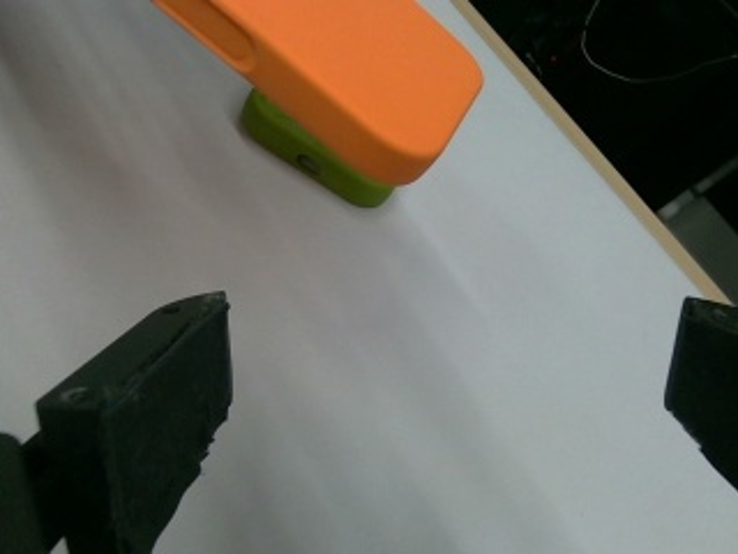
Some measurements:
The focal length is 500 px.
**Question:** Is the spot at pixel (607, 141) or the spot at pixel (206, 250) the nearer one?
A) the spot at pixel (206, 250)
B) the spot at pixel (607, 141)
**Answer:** A)

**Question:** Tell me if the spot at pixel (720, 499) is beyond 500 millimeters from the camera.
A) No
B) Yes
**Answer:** A)

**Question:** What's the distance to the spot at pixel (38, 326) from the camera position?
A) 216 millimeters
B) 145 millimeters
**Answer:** B)

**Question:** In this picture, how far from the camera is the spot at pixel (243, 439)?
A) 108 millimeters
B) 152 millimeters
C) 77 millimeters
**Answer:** B)

